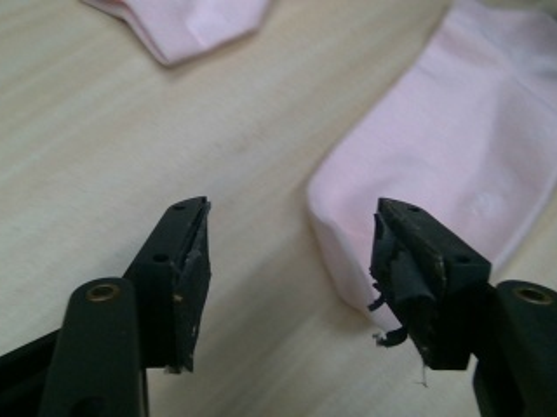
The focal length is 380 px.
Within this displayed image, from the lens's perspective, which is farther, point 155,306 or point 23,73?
point 23,73

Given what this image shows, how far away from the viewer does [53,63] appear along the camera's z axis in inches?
5.95

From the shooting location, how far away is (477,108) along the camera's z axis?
6.80 inches

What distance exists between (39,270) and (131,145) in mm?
55

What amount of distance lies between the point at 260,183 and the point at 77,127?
7.4 centimetres

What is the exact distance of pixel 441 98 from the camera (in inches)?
6.74

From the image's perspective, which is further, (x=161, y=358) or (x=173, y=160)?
(x=173, y=160)

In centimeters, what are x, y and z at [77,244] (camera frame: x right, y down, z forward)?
(-6.9, 1.2, 12.6)

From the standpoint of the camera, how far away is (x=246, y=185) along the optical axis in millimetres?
144

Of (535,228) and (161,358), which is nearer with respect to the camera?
(161,358)

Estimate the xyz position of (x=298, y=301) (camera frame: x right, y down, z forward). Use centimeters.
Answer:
(0.7, 3.2, 13.1)

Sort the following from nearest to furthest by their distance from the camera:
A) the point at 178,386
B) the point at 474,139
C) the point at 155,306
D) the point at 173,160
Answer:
the point at 155,306
the point at 178,386
the point at 173,160
the point at 474,139

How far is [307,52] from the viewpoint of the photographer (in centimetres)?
17.2

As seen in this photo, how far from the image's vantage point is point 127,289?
0.067 meters

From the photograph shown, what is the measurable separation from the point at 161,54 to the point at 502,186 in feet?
0.497

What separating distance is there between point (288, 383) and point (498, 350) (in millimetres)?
72

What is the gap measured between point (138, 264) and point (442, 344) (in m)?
0.061

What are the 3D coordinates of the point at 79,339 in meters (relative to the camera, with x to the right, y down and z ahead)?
(-0.030, 0.020, 0.054)

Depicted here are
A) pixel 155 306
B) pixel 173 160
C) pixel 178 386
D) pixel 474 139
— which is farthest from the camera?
pixel 474 139

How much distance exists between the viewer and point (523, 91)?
18.2 centimetres

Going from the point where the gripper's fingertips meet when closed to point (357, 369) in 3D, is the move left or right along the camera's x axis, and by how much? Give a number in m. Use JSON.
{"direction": "right", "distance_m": 0.022}

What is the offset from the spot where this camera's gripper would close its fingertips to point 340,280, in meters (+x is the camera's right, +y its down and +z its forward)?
(0.018, 0.018, 0.021)

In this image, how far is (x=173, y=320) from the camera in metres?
0.071

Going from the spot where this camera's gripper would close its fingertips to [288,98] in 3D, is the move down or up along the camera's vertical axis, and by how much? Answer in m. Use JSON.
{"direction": "up", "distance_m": 0.055}

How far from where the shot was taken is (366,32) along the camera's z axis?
182 millimetres

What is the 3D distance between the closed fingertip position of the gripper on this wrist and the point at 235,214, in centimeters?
3.2
